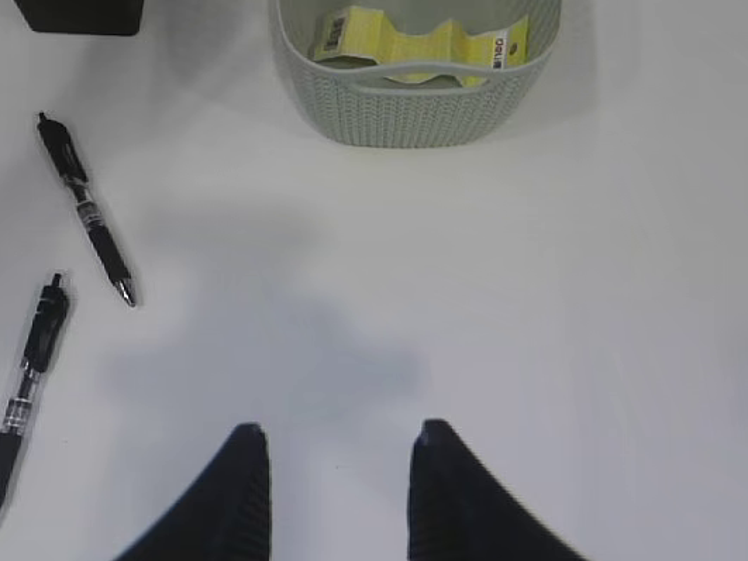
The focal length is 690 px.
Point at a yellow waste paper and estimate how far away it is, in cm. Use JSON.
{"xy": [355, 31], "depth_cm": 44.3}
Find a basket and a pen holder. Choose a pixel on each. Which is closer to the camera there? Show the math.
Basket: at (361, 109), depth: about 38.3 cm
Pen holder: at (86, 10), depth: about 45.1 cm
Depths: 38.3 < 45.1
Closer: basket
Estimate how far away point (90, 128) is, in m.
0.449
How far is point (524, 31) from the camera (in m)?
0.423
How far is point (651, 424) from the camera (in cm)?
37.6
